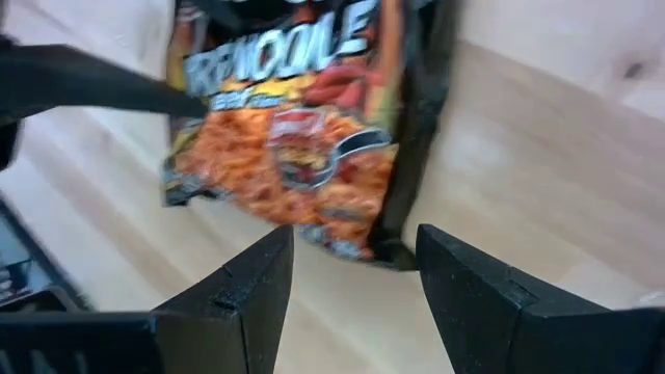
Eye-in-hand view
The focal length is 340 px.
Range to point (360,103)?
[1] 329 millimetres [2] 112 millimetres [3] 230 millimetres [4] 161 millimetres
2
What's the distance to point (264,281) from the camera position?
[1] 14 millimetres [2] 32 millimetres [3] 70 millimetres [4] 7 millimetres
3
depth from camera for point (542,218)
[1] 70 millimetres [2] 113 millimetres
2
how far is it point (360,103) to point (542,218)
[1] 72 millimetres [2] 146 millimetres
1
